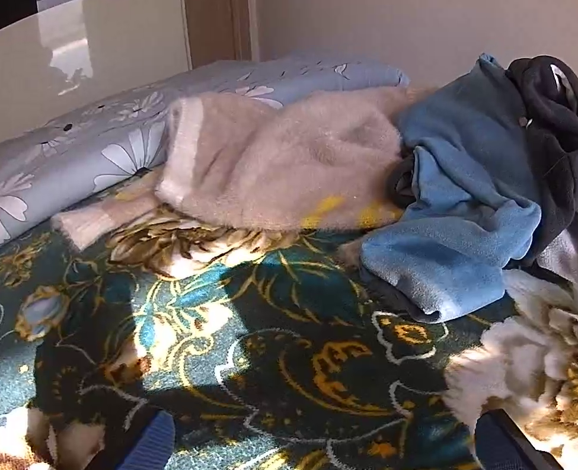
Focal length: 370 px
how far the beige fuzzy sweater at pixel 279,163 from the blue fleece garment at pixel 463,205
I need it in centimeters. Tell me briefly. They're about 18.6 centimeters apart.
How much farther into the scene does the light blue daisy-print quilt at pixel 18,181 lie than the beige fuzzy sweater at pixel 279,163? I need it in centimeters. Tell me briefly. Around 12.5 centimeters deeper.
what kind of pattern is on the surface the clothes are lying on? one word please floral
Camera-to-blue fleece garment at pixel 463,205 range? I need it in centimeters. Tell me briefly. 28.0 centimeters, roughly.
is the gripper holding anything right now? no, the gripper looks open and empty.
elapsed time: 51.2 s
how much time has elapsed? 51.2 s have elapsed.
quick q: the surface at 195,51 farther from cam than the teal floral blanket at pixel 255,358? Yes.
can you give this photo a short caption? rumpled clothes in patchy sunlight
